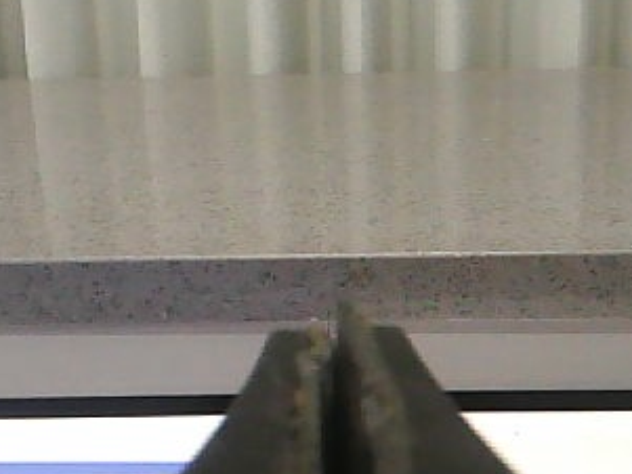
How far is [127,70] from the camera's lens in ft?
3.70

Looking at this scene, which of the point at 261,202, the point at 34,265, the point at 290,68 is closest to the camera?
the point at 34,265

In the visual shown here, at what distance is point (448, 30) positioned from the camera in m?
1.05

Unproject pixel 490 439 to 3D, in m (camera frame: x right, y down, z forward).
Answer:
(0.096, 0.111, 0.576)

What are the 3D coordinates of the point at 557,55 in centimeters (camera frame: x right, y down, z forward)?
(24.9, -18.7, 104.9)

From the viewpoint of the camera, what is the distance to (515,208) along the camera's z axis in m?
0.65

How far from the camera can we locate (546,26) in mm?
1044

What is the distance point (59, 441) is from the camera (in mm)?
588

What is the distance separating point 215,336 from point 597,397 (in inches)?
8.83

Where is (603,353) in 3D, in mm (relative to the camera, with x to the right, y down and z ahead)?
(164, 66, 593)

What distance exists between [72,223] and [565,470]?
32.7 centimetres

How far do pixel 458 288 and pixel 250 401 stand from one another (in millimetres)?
481

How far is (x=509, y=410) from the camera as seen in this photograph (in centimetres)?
61.0

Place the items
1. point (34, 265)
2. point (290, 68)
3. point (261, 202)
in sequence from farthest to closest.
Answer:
point (290, 68) → point (261, 202) → point (34, 265)

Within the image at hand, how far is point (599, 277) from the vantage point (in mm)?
570

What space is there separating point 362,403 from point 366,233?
1.669 feet

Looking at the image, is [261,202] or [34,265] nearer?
[34,265]

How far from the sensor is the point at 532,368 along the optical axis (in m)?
0.60

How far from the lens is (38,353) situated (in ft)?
2.00

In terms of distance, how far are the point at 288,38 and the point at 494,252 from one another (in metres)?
0.58

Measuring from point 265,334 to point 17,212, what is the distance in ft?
0.65
